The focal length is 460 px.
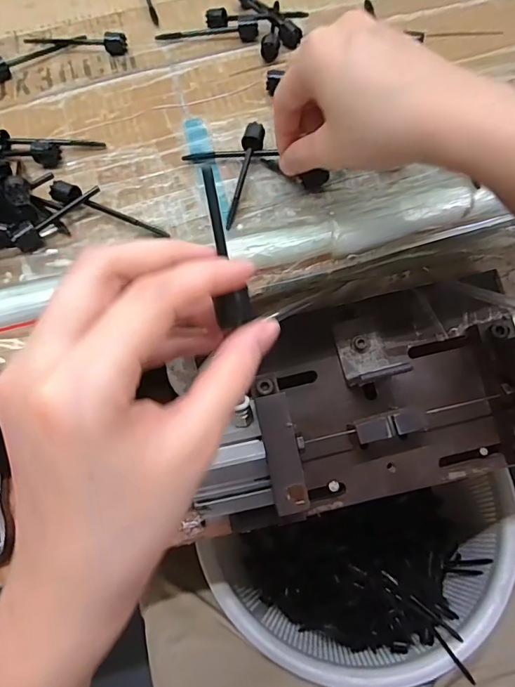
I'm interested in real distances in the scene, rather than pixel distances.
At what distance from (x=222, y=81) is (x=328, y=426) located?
0.284m

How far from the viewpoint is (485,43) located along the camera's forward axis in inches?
14.52

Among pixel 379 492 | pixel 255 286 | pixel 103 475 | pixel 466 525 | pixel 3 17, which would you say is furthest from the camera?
pixel 466 525

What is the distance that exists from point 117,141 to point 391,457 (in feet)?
1.019

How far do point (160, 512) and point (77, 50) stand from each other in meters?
0.410

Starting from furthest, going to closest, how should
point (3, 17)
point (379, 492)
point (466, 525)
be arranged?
point (466, 525), point (3, 17), point (379, 492)

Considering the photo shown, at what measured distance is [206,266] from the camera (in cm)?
15.7

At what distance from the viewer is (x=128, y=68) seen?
0.376 metres

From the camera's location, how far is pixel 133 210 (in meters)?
0.308

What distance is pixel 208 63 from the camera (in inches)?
14.69

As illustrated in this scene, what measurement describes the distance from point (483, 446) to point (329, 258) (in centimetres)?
19.1

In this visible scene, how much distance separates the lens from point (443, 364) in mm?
349

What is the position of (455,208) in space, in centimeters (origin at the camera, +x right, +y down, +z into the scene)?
(12.1, -8.3, 27.9)

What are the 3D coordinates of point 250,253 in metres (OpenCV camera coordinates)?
(-0.004, -0.052, 0.265)

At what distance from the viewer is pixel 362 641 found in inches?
19.12

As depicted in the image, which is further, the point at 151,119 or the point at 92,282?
the point at 151,119

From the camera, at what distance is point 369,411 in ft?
1.130

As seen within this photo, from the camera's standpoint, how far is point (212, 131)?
13.34 inches

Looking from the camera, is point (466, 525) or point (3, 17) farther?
point (466, 525)

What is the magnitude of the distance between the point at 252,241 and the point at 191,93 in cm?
16.9

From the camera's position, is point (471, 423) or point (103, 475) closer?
point (103, 475)

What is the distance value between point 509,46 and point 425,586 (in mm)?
513

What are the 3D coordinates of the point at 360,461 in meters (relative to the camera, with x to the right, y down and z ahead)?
(0.077, 0.088, 0.338)
